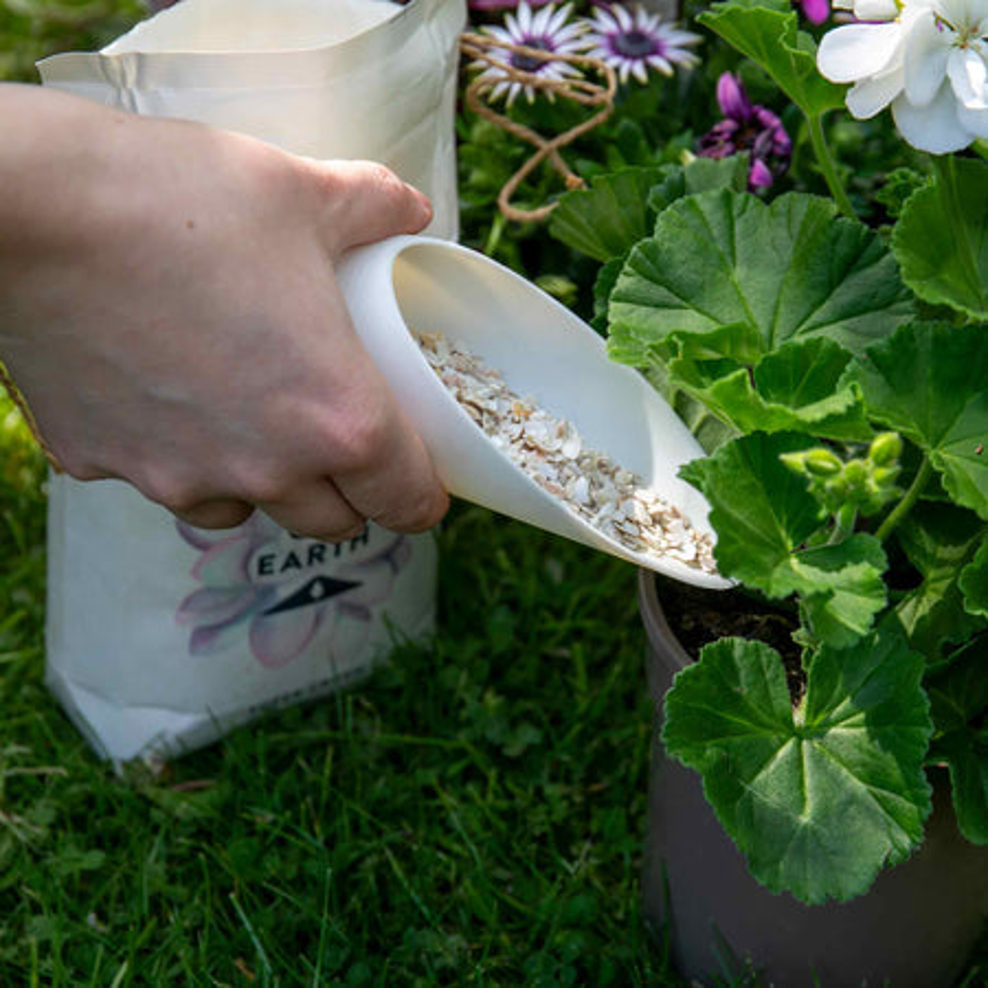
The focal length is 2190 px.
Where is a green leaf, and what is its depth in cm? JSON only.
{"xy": [756, 275], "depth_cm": 71.4}
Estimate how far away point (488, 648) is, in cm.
95.8
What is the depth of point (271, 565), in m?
0.86
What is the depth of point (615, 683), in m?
0.94
